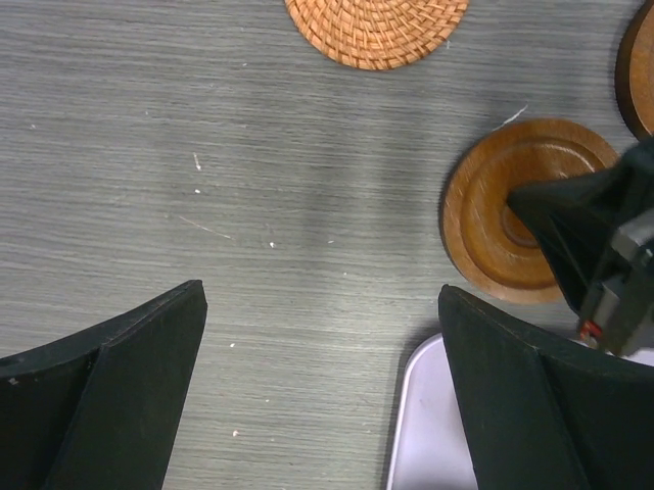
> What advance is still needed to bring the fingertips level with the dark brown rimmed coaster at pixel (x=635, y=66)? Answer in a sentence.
The dark brown rimmed coaster at pixel (x=635, y=66) lies ahead of the gripper tips, along the gripper axis, by 0.133 metres.
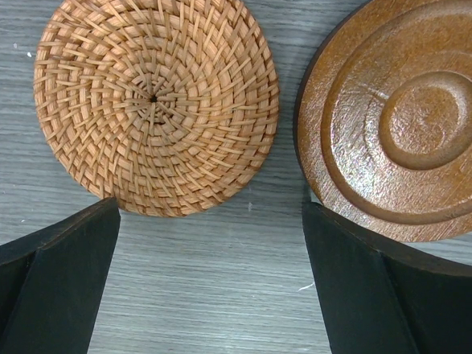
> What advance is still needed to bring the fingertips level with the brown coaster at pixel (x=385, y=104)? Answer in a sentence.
The brown coaster at pixel (x=385, y=104) lies ahead of the gripper tips, along the gripper axis, by 0.020 metres.
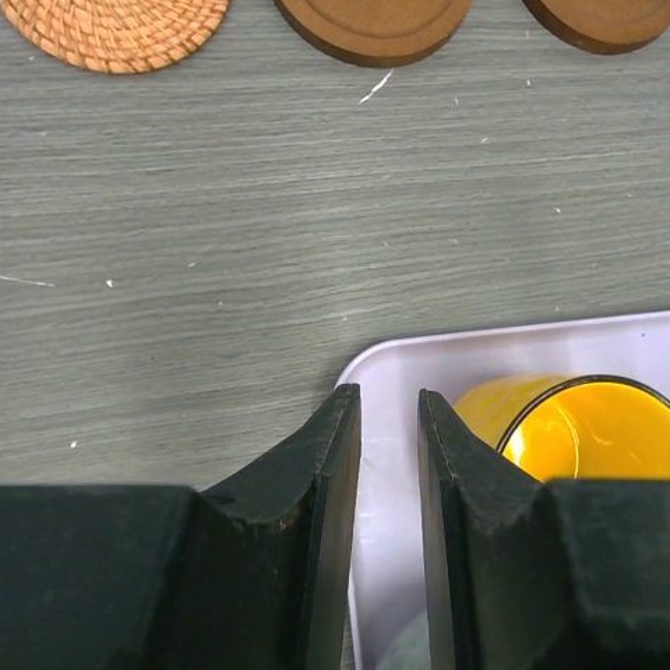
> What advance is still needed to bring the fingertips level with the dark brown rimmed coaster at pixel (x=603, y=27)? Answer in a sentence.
The dark brown rimmed coaster at pixel (x=603, y=27) lies ahead of the gripper tips, along the gripper axis, by 0.232 metres.
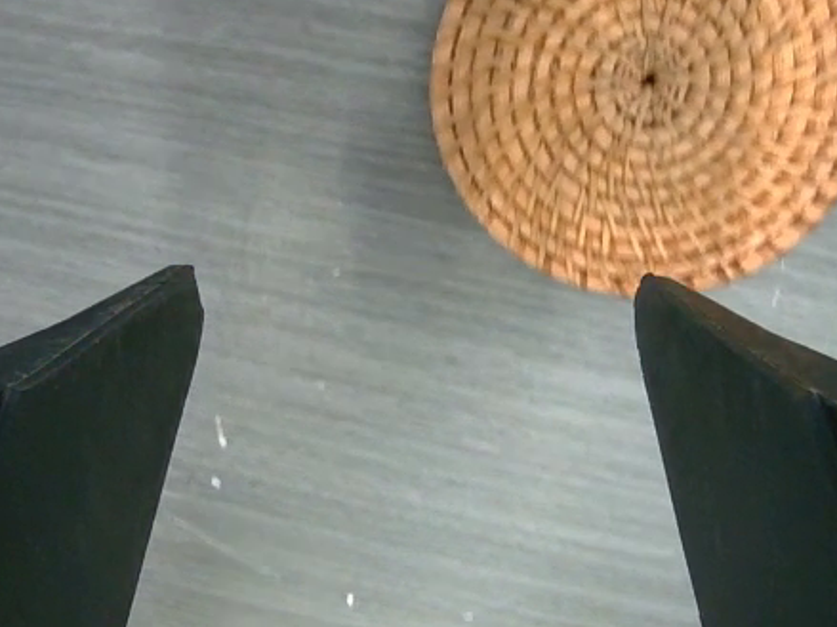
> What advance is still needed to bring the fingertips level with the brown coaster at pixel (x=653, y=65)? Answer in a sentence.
The brown coaster at pixel (x=653, y=65) lies ahead of the gripper tips, along the gripper axis, by 0.058 metres.
